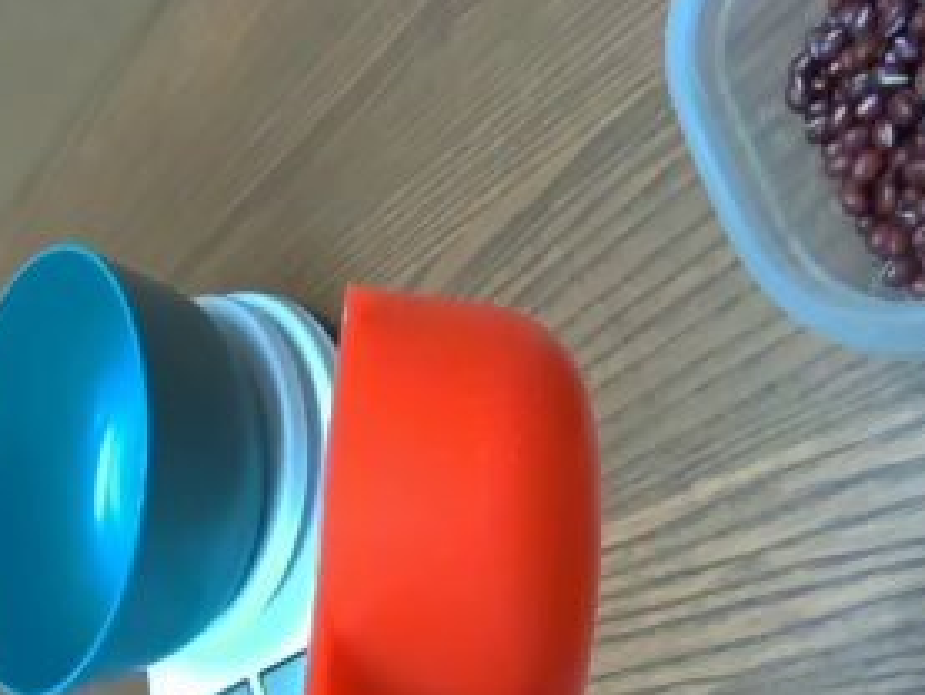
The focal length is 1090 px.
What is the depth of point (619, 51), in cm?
34.4
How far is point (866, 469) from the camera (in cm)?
26.9
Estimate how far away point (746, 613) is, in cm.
29.0
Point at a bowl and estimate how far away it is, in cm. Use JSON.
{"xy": [108, 472], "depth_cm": 47.8}
